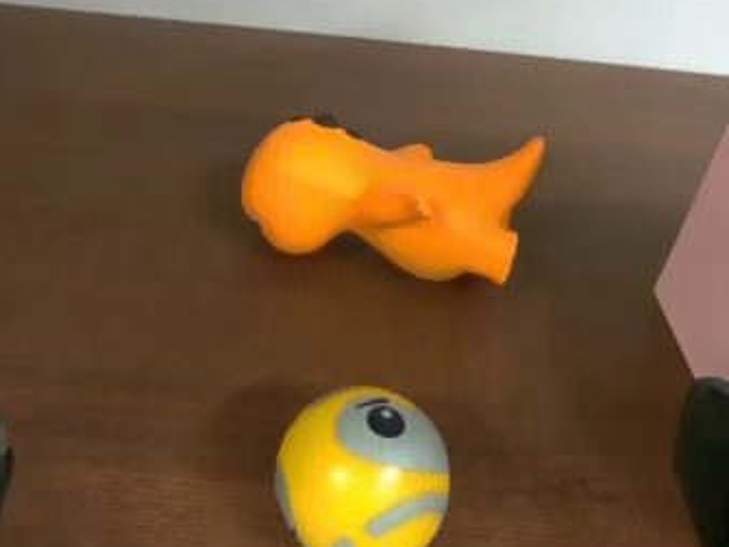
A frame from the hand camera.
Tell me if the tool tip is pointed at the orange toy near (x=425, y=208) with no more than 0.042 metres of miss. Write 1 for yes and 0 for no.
0

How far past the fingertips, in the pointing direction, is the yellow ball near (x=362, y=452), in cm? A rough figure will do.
9 centimetres

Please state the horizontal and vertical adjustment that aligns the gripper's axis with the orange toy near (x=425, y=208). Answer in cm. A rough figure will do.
right 3 centimetres / down 8 centimetres

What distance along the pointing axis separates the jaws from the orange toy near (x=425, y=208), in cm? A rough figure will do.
21 centimetres

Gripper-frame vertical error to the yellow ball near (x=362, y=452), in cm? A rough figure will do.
down 10 centimetres

